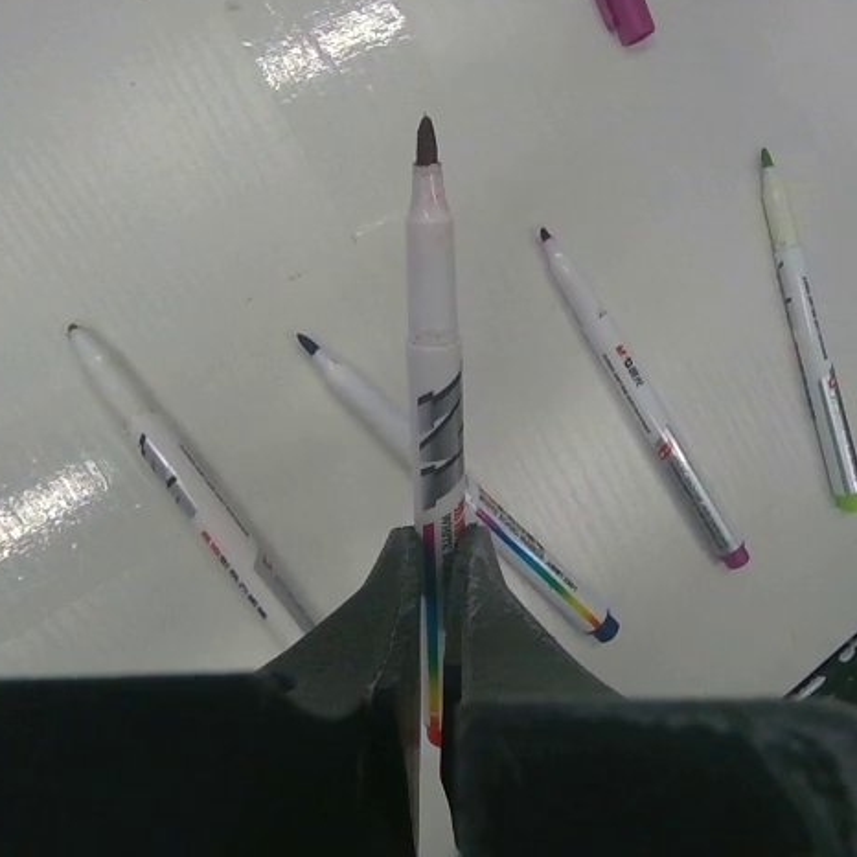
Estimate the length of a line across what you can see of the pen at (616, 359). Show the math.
Real size ≈ 13.1 cm
Edge pixels: (541, 233), (740, 566)
Apparent size = sqrt((740 - 541)^2 + (566 - 233)^2) = 388 px
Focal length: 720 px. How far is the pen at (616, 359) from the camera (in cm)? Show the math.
Depth = focal length * real size / apparent size = 720 * 13.1 / 388 = 24.3 cm
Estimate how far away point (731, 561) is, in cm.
24.6
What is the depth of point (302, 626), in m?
0.198
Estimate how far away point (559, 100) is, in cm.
22.8
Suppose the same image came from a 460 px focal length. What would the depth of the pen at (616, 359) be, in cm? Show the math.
Depth = focal length * real size / apparent size = 460 * 13.1 / 388 = 15.5 cm
